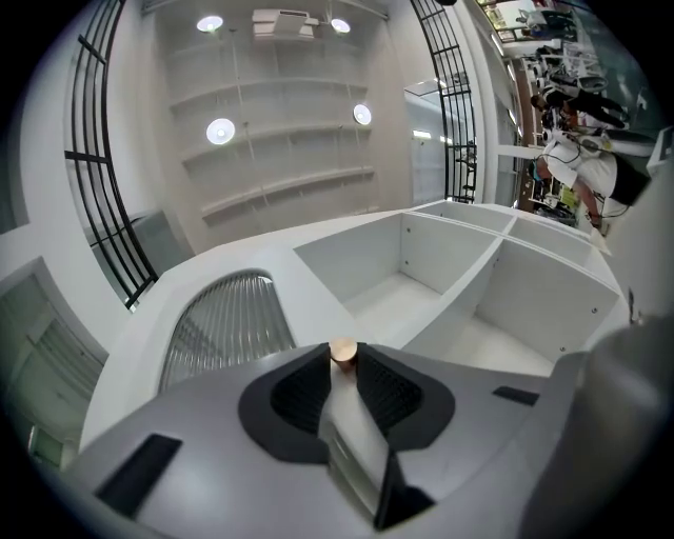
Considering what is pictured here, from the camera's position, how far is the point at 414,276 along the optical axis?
578 millimetres

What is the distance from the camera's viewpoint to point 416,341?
14.3 centimetres

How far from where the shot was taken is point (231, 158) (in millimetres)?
2827

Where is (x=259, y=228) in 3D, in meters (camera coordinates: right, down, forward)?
(-2.108, -1.022, 3.873)

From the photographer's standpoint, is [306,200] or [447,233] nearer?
[447,233]

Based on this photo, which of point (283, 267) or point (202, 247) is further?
point (202, 247)

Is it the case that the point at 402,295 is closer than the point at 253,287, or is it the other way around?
the point at 253,287

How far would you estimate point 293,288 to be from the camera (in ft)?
0.699

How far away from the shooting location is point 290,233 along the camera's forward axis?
4.708 feet

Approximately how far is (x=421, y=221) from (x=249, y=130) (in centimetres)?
446.3

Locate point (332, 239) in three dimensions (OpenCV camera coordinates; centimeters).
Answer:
(-2.0, -7.6, 42.0)

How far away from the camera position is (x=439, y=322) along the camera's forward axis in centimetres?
16.4

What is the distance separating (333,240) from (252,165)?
164.93 inches

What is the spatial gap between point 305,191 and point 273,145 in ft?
4.750

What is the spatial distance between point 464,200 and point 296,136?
4.649 meters

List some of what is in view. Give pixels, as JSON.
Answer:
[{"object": "small round knob", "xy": [344, 354]}]

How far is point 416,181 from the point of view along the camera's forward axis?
4421 millimetres

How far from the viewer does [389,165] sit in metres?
4.342
